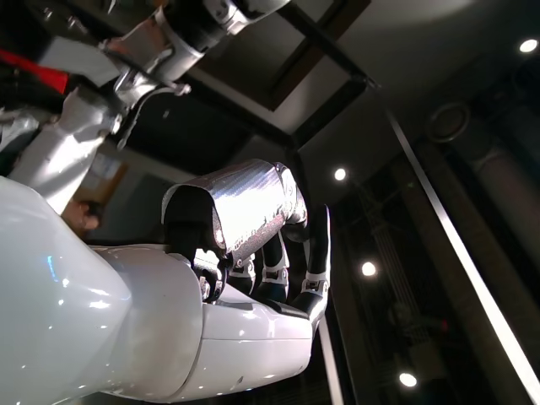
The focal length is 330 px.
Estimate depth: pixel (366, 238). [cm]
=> That's 372.1cm.
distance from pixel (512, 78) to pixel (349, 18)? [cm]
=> Straight line: 158.8cm.
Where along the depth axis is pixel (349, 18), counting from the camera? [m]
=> The camera is 2.474m from pixel (349, 18).
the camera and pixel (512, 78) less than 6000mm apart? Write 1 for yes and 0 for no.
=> 1
